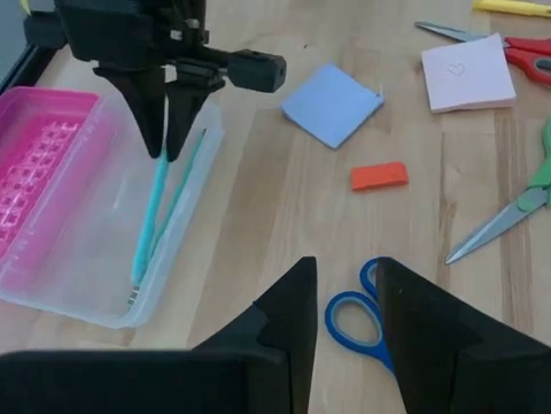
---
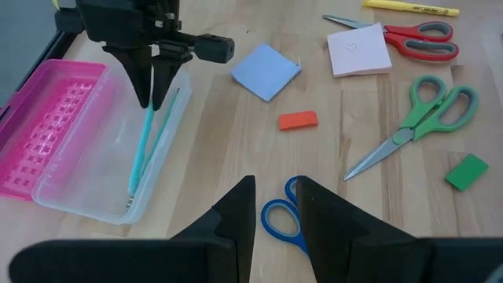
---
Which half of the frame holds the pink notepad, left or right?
Right
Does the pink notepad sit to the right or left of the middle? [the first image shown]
Right
